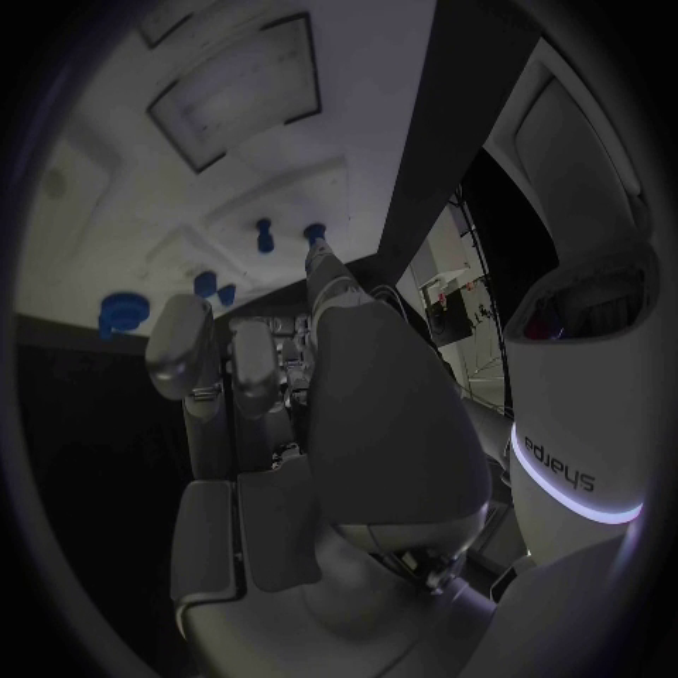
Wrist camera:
Of point [424, 287] and point [424, 230], the camera is closer to point [424, 230].
In the real scene, point [438, 256] and point [358, 239] are separated by 1405 mm, point to point.
The depth of point [438, 256] is 1306 mm.
Point [290, 136] is at a depth of 83 mm.
